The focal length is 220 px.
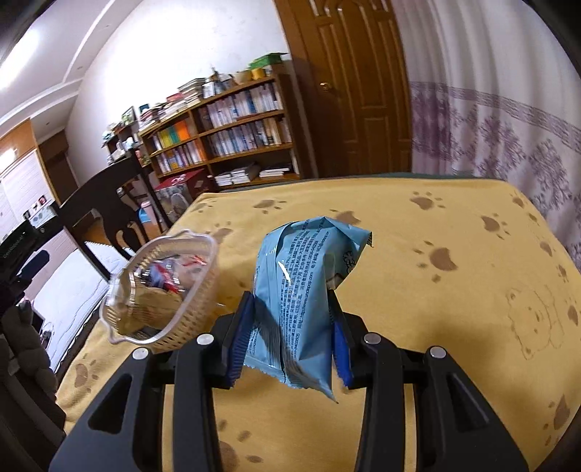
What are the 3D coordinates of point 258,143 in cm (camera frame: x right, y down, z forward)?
(-23.6, -74.0, 159.8)

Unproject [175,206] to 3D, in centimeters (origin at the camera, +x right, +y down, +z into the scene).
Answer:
(-100.5, -29.8, 179.5)

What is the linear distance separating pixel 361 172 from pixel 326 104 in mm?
597

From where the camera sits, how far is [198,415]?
41mm

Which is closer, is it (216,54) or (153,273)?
(153,273)

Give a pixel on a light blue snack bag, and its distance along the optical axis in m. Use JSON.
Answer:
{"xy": [301, 291], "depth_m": 0.098}

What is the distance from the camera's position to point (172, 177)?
1962mm

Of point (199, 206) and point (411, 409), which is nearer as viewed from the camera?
point (411, 409)

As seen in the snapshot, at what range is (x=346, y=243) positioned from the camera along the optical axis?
111 mm

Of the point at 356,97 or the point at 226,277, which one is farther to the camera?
the point at 356,97

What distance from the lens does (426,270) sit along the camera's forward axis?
0.779ft

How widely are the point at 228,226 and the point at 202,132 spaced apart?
5.279 feet

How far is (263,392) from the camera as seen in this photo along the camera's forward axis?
177 mm

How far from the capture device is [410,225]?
306mm

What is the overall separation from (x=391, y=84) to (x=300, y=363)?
1685mm

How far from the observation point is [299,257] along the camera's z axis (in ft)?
0.35

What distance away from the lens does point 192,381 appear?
0.05 m

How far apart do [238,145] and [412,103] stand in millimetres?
1326
